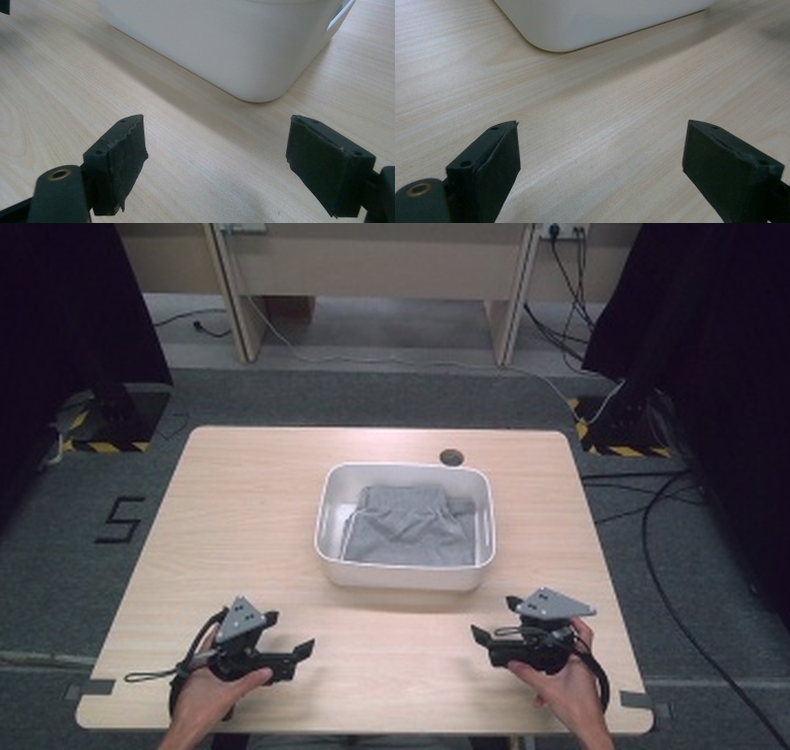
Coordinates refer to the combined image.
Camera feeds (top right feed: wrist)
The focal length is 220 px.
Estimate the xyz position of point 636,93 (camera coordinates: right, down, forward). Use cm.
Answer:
(3.5, -1.4, 18.2)

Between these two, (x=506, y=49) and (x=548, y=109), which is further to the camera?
(x=506, y=49)

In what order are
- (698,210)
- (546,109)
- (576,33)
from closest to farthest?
1. (698,210)
2. (546,109)
3. (576,33)

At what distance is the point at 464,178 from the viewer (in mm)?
60

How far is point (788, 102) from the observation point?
8.25 inches

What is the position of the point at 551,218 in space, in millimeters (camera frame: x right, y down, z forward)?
(-21, 55, 113)

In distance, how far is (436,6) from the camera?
20.6cm

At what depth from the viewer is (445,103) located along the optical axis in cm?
14.4

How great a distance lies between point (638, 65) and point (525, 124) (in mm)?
115

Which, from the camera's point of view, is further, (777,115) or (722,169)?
(777,115)

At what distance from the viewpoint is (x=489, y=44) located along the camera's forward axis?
0.186m

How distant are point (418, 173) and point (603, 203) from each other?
0.332 ft

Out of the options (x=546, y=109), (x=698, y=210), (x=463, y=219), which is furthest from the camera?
(x=546, y=109)

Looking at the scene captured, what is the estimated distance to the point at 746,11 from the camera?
32.2 centimetres

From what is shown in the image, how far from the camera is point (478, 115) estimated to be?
0.143 metres

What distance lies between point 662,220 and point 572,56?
0.143m

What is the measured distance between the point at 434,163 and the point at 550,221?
72 millimetres

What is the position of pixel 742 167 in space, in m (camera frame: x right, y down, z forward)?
(0.044, 0.016, 0.066)

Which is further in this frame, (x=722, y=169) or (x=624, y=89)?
(x=624, y=89)

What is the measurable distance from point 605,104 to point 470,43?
4.86 inches

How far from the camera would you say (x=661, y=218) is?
12.4 cm

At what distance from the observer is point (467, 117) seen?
14.1cm

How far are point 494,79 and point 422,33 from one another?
8.1cm
